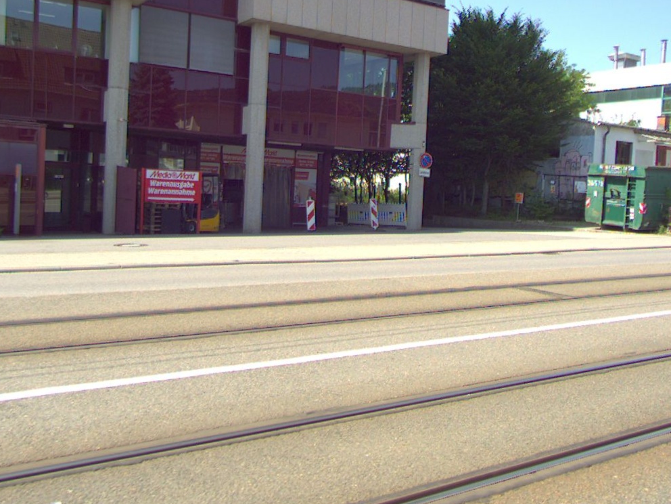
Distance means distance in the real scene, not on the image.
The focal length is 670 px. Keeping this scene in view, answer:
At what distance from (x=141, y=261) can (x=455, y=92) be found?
849 inches

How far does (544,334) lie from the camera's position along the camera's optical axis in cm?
639

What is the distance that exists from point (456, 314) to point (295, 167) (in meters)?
24.4

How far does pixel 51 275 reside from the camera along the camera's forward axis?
925cm

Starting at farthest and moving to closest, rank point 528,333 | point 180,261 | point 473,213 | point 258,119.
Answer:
point 473,213 → point 258,119 → point 180,261 → point 528,333

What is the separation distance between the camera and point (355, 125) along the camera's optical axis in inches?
1035

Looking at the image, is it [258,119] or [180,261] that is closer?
[180,261]

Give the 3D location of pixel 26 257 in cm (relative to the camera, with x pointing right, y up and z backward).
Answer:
(-529, -10, -1101)

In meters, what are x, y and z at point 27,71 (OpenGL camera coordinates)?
(-9.36, 5.24, -19.15)

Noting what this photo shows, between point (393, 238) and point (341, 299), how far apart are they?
985cm

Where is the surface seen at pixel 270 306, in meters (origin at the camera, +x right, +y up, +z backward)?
(-0.70, -0.55, -7.07)

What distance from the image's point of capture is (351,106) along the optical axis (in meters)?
26.2

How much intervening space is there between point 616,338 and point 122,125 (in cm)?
1734

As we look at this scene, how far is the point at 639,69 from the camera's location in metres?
55.0

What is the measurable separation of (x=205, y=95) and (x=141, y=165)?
3.78 metres

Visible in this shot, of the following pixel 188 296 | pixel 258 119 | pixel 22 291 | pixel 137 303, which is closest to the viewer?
pixel 137 303

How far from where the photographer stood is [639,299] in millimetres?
8582

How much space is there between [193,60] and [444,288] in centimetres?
1609

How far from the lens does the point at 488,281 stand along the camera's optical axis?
376 inches

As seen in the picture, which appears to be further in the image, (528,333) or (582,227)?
(582,227)

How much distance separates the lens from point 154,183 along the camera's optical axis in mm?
20617

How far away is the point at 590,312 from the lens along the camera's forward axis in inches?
301

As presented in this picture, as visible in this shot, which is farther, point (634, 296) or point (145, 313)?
point (634, 296)
